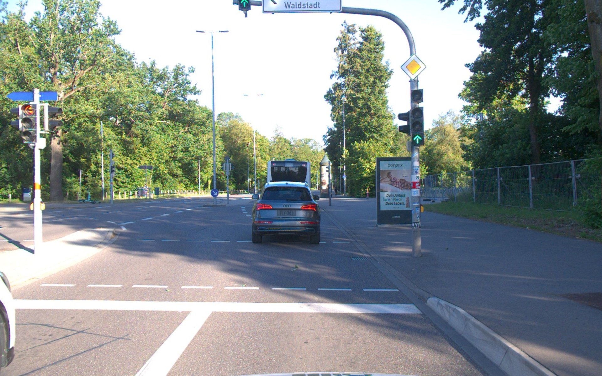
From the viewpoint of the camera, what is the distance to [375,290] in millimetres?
7726

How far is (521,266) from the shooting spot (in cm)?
902

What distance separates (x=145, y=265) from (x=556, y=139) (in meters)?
23.3

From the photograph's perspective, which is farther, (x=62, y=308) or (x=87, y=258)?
(x=87, y=258)

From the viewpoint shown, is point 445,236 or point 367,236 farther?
point 367,236

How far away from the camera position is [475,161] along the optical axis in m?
30.9

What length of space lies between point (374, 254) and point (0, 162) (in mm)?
53264

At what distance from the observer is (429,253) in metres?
11.4

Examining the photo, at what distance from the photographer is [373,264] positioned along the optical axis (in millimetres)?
10468

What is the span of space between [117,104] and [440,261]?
38163mm

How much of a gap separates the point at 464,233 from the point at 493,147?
17471 millimetres

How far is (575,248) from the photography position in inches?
418

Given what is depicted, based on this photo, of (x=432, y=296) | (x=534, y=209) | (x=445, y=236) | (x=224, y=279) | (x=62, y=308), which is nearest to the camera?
(x=62, y=308)

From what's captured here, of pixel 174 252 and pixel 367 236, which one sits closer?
pixel 174 252

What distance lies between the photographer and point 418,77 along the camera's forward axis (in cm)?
1114

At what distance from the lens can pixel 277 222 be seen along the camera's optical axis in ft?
41.9

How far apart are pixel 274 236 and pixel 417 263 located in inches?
179

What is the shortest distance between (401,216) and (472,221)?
260 cm

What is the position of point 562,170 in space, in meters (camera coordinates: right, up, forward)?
(12.34, 0.65, 24.36)

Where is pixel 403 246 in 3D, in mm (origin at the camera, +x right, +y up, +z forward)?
(2490, -1494, 12963)

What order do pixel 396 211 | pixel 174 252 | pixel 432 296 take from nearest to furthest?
pixel 432 296, pixel 174 252, pixel 396 211

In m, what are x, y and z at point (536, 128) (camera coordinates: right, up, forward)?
(12.17, 2.81, 26.66)

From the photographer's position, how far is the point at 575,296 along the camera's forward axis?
6.30 meters
